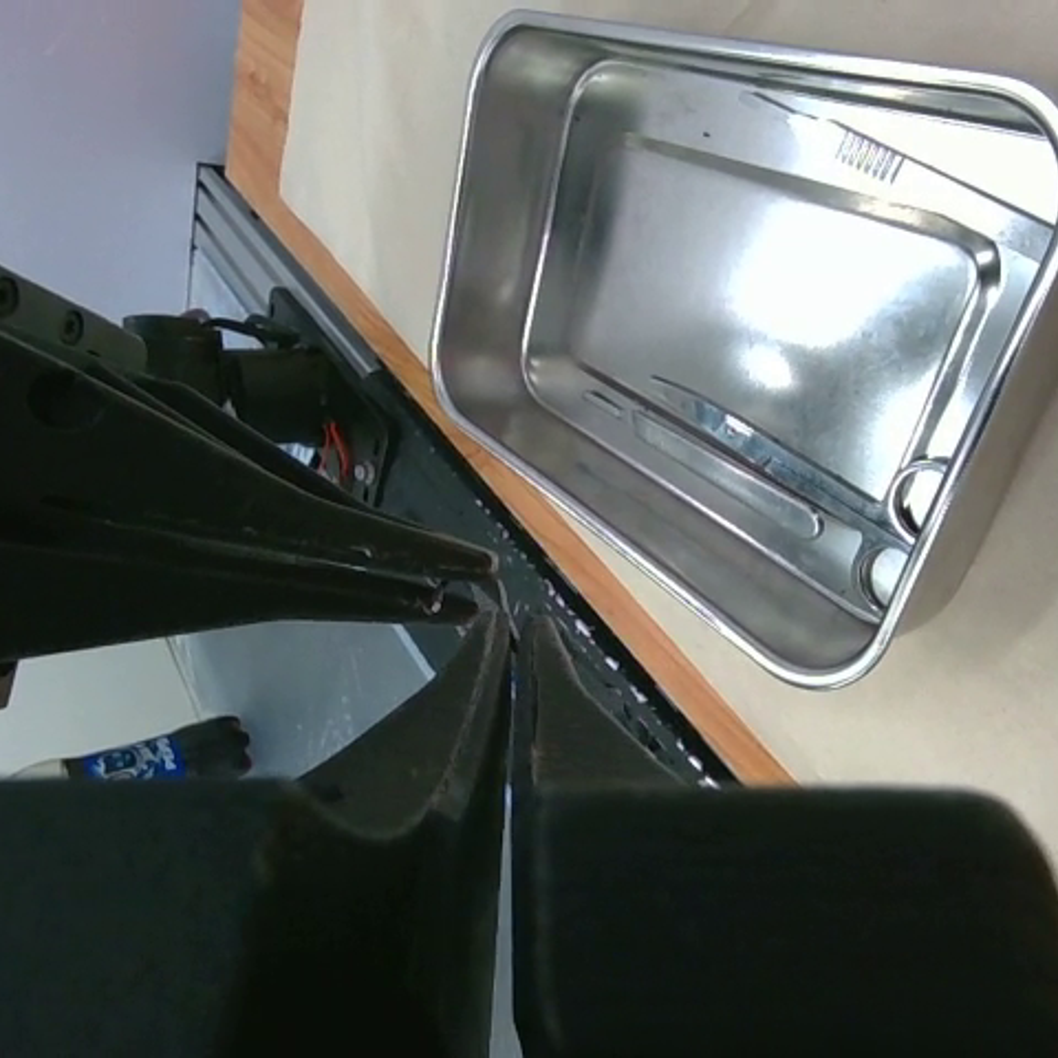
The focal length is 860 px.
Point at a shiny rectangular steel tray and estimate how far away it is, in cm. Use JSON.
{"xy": [768, 292], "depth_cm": 28.7}
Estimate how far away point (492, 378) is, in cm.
39.1
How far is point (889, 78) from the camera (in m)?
0.200
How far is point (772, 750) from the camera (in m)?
0.308
